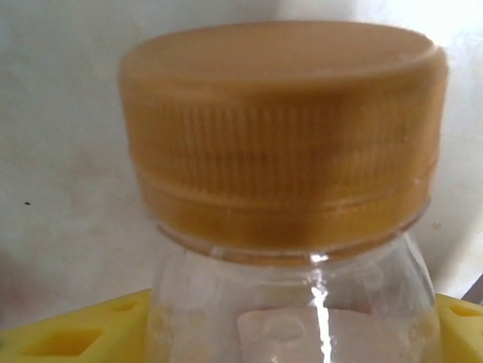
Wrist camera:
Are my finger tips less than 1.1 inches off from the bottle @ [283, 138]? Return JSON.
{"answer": false}

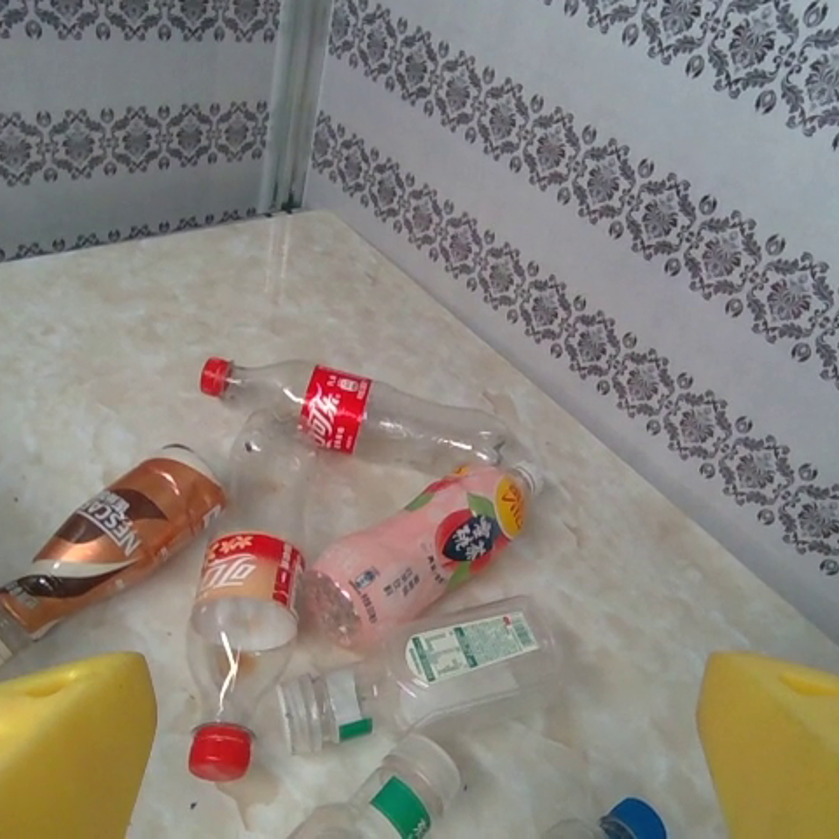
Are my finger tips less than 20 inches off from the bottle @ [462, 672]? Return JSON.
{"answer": true}

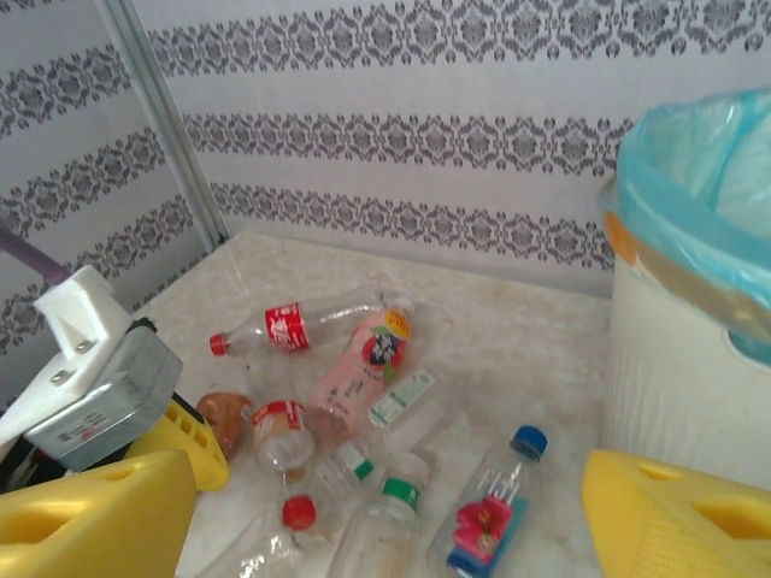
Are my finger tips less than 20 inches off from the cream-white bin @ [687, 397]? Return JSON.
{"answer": true}

